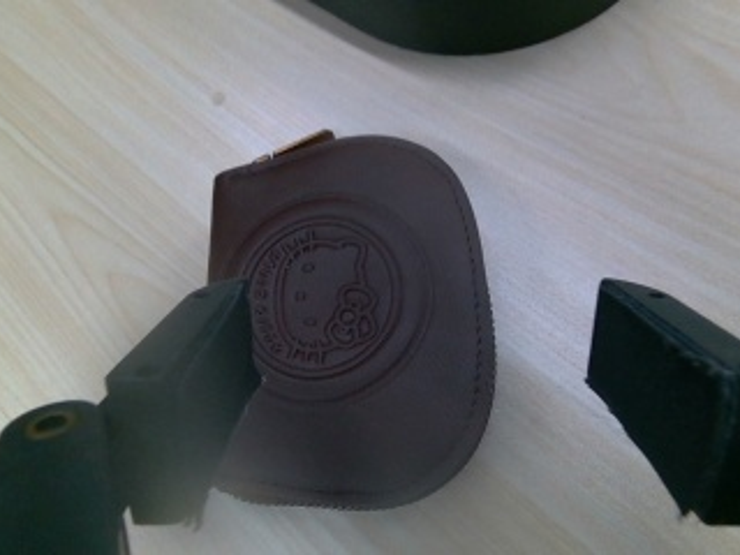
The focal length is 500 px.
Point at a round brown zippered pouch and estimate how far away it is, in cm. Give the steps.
Pixel: (348, 232)
Opposite edges: (345, 140), (358, 507)
Apparent span = √((358 − 345)² + (507 − 140)²) = 367 px
Real span ≈ 10.6 cm
Distance from the camera = focal length × real span / apparent span = 500 × 10.6 / 367 = 14.4 cm
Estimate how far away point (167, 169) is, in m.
0.200
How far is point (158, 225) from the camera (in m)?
0.194
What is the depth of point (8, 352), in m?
0.192
